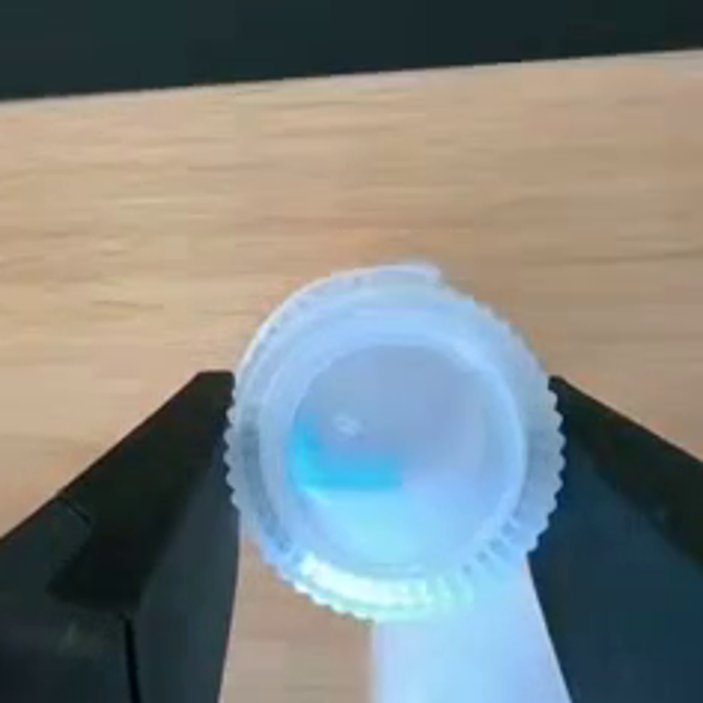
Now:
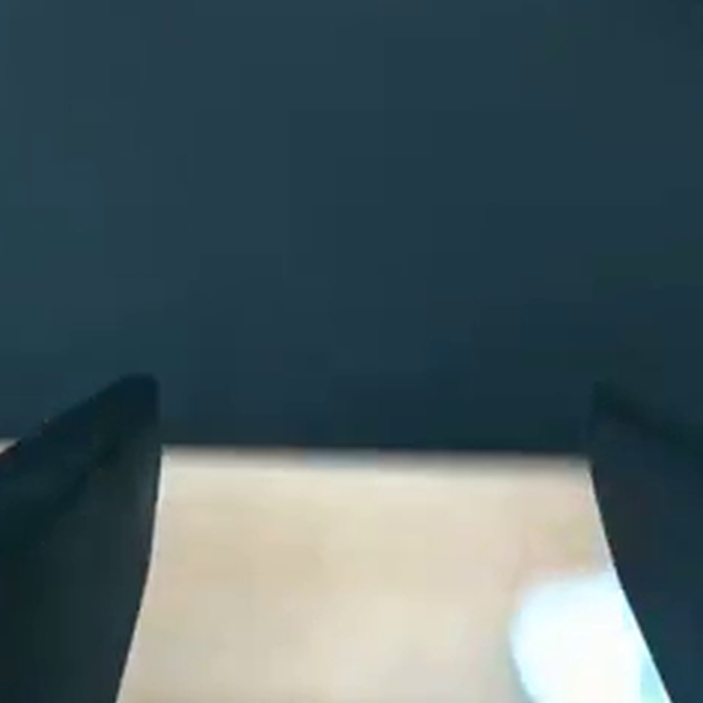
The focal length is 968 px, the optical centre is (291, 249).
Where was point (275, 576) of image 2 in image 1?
[38, 264]
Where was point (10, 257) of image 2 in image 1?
out of view
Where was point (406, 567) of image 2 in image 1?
[229, 233]
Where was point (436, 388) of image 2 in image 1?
out of view
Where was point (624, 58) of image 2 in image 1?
out of view
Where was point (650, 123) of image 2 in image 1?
out of view
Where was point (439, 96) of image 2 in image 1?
out of view
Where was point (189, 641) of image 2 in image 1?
out of view
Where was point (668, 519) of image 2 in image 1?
on the gripper
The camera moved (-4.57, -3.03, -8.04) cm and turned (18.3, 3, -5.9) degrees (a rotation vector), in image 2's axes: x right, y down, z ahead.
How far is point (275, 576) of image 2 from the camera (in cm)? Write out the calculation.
In image 1: (38, 264)
Lens distortion: small
With the camera's turn undone = (38, 264) rotated by (-18.3, -3, 5.9) degrees = (-50, 556)
Parallax in x = -50 − 275 = -325 px
Pixels from centre = -50 − 291 = -341 px
Depth = (focal length × move right − pixels from centre × move ahead) / parallax = (968 × (-4.57) − (-341) × (-8.04)) / (-325) = (-4423.76 − 2741.64) / (-325) = -7165.4 / (-325) = 22.0 cm
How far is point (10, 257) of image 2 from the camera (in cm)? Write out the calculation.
In image 1: out of view, so can't triangulate
Estimated depth ≈ 28.8 cm
